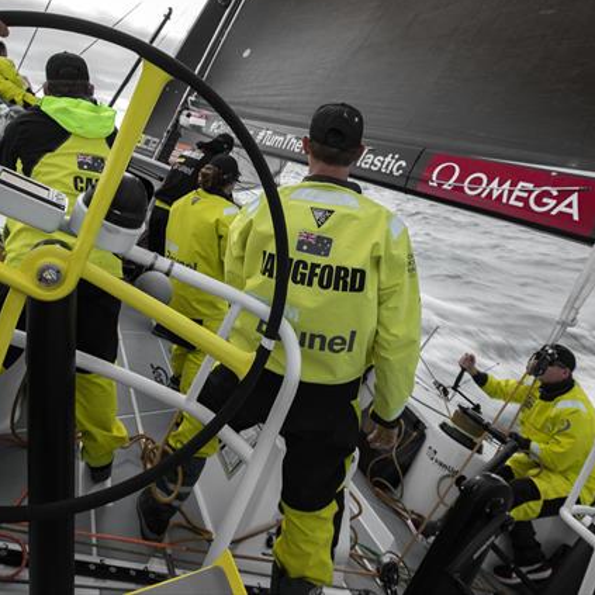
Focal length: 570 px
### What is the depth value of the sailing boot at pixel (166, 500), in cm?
It's about 225 cm away.

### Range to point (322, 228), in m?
1.95 m, roughly.

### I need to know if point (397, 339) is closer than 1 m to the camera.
No.

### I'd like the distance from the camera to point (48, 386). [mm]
About 1079 mm.

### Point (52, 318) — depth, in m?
Roughly 1.05 m from the viewpoint.

